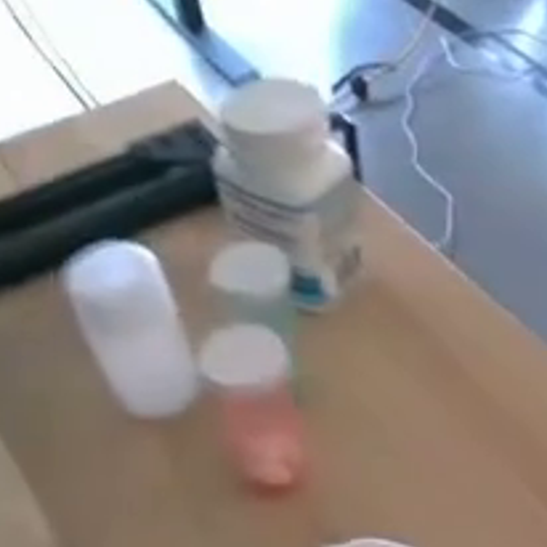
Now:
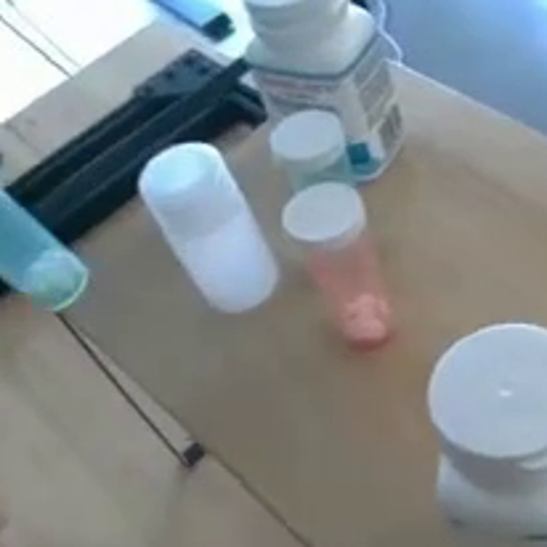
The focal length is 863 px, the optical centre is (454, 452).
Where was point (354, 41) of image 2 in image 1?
[323, 180]
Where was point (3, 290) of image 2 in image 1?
out of view
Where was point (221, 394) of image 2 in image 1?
[104, 505]
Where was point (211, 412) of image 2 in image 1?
[88, 524]
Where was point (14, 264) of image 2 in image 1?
moved
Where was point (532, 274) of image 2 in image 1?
[452, 450]
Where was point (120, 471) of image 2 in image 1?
[3, 532]
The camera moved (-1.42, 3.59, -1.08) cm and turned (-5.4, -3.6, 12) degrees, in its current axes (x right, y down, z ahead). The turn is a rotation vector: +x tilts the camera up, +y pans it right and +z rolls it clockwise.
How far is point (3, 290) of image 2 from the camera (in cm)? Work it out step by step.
Match in image 1: out of view, so can't triangulate
Depth ≈ 60.6 cm
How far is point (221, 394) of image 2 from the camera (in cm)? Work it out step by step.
Match in image 1: (104, 505)
Lens distortion: small
Without the rotation = (104, 505) rotated by (5.4, 3.6, -12) degrees = (177, 488)
Parallax in y = 488 − 394 = 94 px
Pixels from centre = 488 − 452 = 36 px
Depth = (focal length × move down − pixels from centre × move ahead) ÷ parallax = (863 × 3.59 − 36 × (-1.08)) ÷ 94 = (3098.17 − (-38.88)) ÷ 94 = 3137.05 ÷ 94 = 33.4 cm
